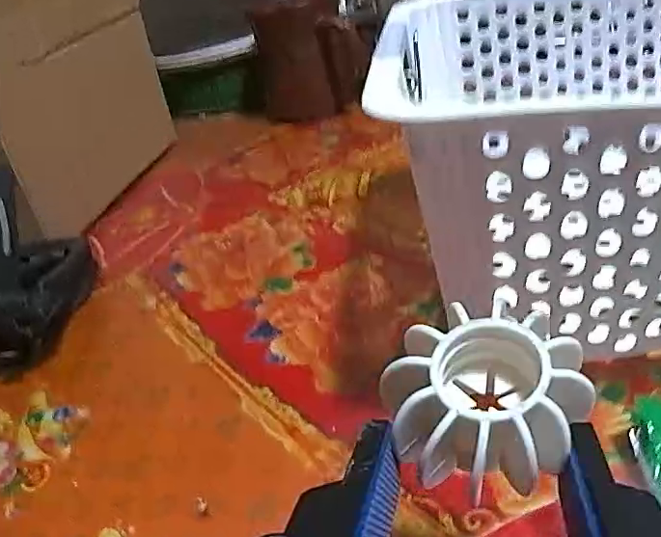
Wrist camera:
Query: How far from the camera would you say the cardboard box is (millimetres)? Just the number.
Result: 393
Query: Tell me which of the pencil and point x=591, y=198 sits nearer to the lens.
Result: not in frame
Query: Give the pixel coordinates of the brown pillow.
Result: no brown pillow in this image
